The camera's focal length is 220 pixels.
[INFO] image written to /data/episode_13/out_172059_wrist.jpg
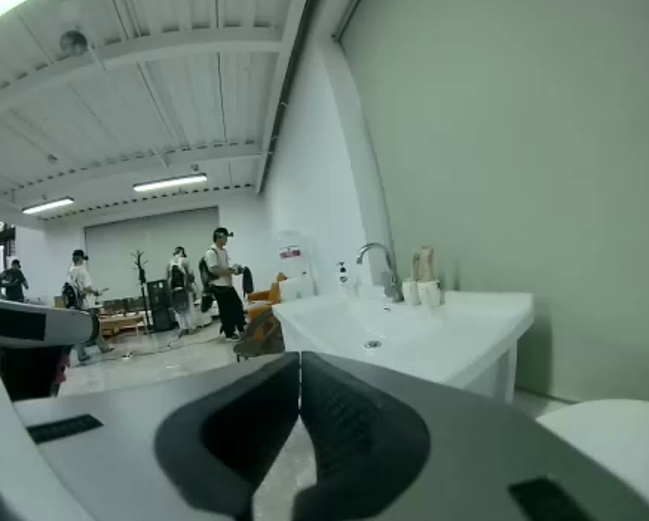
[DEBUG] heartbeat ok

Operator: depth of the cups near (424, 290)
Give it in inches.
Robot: around 29.6 in
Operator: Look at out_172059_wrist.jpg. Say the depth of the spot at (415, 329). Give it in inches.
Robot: around 30.5 in
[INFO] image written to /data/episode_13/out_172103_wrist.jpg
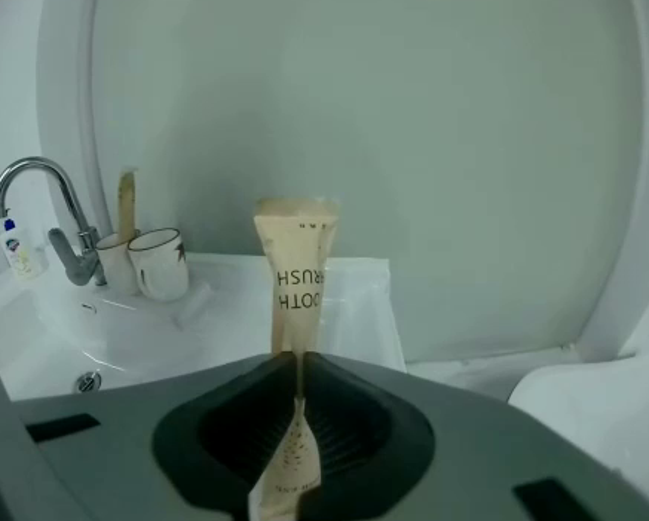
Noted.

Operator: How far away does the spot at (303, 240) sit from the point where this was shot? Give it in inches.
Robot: around 4.6 in
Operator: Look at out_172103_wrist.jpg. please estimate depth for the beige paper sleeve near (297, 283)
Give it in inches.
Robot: around 4.5 in
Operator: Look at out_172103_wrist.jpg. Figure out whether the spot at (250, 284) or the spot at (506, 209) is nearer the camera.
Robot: the spot at (250, 284)
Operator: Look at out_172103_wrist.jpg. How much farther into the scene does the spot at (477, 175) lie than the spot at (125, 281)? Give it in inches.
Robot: around 3.6 in
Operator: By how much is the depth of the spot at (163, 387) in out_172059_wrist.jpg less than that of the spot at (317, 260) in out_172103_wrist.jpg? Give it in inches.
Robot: 2.1 in
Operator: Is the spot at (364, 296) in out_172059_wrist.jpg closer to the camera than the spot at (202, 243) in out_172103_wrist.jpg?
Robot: no
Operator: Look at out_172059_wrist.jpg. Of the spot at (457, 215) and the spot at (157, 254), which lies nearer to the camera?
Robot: the spot at (457, 215)
